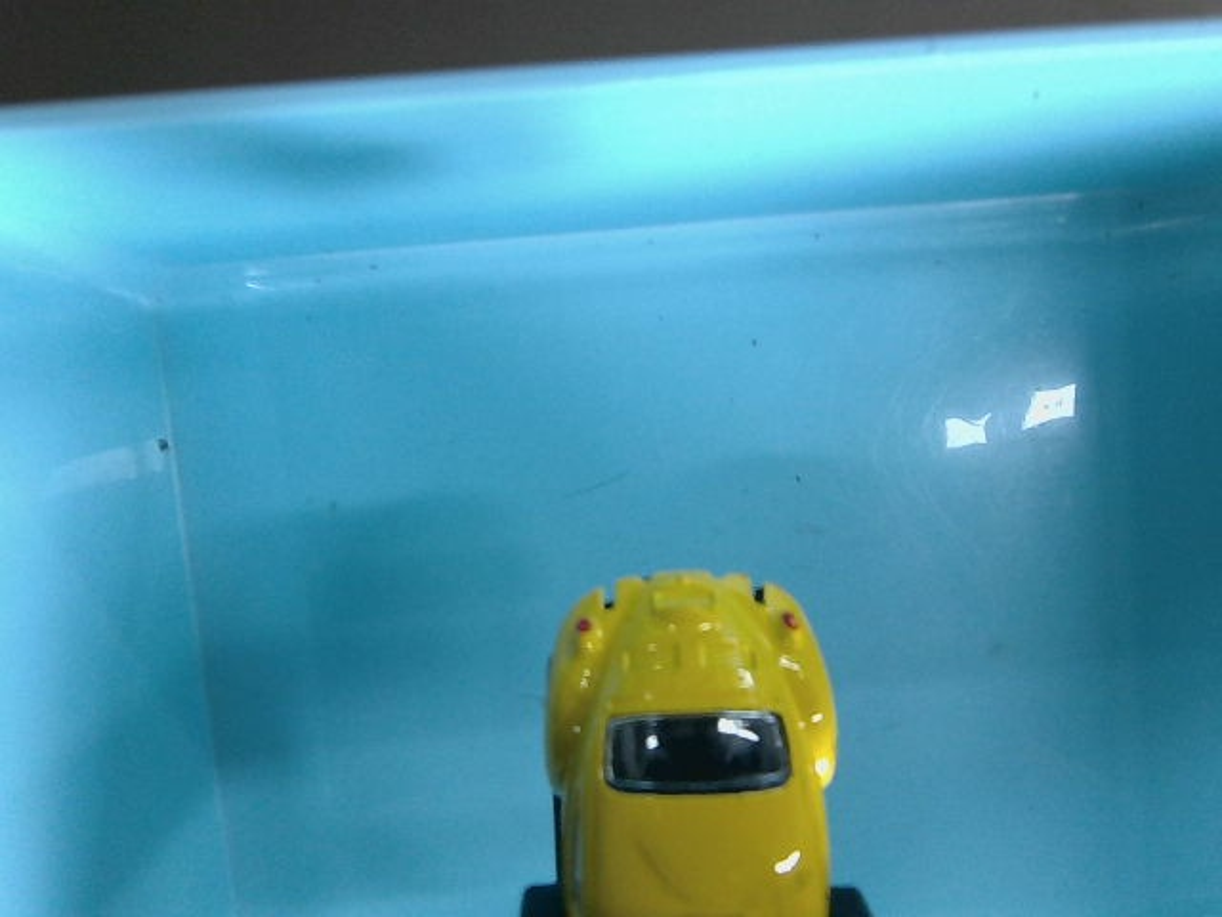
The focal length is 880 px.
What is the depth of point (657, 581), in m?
0.16
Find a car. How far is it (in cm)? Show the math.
Pixel: (690, 686)
Endpoints: (547, 744), (835, 744)
Span in pixels = 835 - 547 = 288 px
True span ≈ 4.7 cm
Depth = focal length · true span / span in pixels = 880 · 4.7 / 288 = 14.4 cm
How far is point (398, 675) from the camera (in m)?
0.24
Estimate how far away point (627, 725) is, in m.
0.13
